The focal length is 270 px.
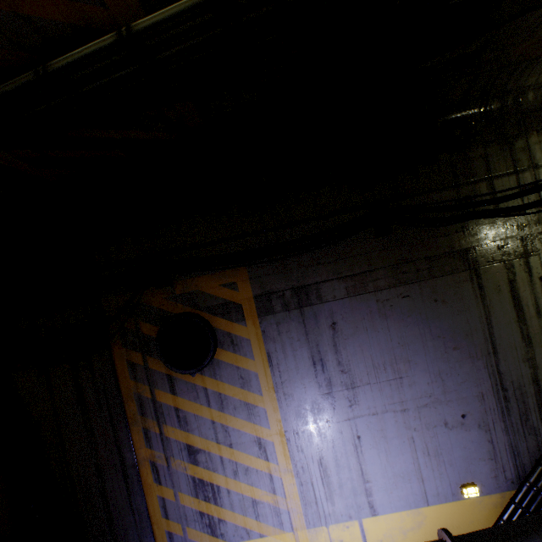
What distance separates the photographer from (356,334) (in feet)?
11.9

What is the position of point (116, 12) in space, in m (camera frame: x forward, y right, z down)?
(1.60, -0.91, -1.52)

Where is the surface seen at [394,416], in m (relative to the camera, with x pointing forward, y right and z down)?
(3.61, 1.64, 1.93)

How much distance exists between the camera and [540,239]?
351 cm

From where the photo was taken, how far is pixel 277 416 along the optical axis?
3.67 m

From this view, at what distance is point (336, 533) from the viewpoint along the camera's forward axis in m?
3.65

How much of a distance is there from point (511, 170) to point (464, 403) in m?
3.10

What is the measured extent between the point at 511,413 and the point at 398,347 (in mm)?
1691

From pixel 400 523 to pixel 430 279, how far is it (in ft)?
10.8

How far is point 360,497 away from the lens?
11.9 feet

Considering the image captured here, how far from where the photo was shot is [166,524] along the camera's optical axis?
147 inches

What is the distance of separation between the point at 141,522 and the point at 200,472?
1.09 meters

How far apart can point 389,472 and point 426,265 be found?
110 inches

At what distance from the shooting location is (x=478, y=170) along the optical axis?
3.54 meters

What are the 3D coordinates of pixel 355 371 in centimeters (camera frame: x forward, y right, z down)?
(362, 113, 134)

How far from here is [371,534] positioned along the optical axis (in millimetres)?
3635

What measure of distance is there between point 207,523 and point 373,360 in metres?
3.20

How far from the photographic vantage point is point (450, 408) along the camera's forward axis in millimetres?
3578
